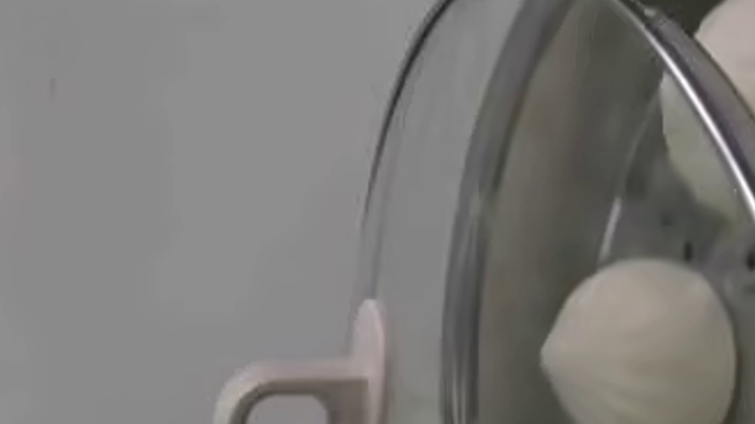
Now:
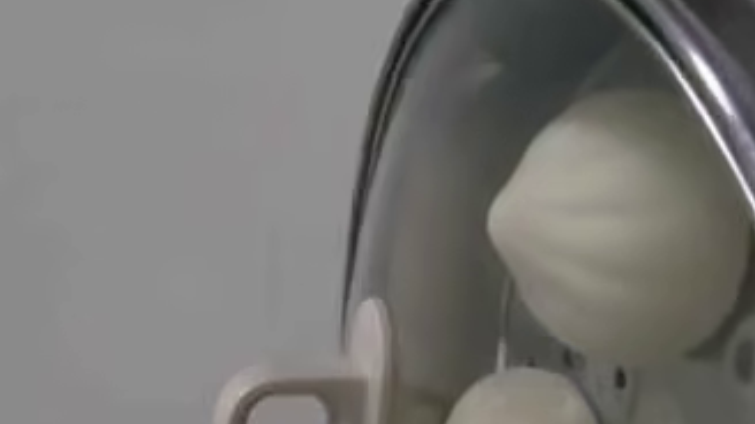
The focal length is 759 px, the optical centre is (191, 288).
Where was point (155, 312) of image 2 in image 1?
[231, 230]
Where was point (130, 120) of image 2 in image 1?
[223, 41]
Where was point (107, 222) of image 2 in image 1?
[192, 138]
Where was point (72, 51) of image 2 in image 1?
out of view
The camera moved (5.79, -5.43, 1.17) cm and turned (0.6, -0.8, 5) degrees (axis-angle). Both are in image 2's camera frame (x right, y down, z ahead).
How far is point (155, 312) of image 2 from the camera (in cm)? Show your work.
Same point in image 1: (231, 230)
Lens distortion: small
Corrected for the turn = (231, 230) rotated by (-0.6, 0.8, -5) degrees = (237, 234)
Disparity in x = 237 - 155 = 82 px
Pixels from centre = 237 - 191 = 46 px
Depth = (focal length * move right - pixels from centre * move ahead) / disparity = (759 * 5.79 - 46 * 1.17) / 82 = (4394.61 - 53.82) / 82 = 4340.79 / 82 = 52.9 cm
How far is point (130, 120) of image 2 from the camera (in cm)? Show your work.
Same point in image 1: (223, 41)
Lens distortion: small
Corrected for the turn = (223, 41) rotated by (-0.6, 0.8, -5) degrees = (212, 47)
Disparity in x = 212 - 130 = 82 px
Pixels from centre = 212 - 191 = 21 px
Depth = (focal length * move right - pixels from centre * move ahead) / disparity = (759 * 5.79 - 21 * 1.17) / 82 = (4394.61 - 24.57) / 82 = 4370.04 / 82 = 53.3 cm
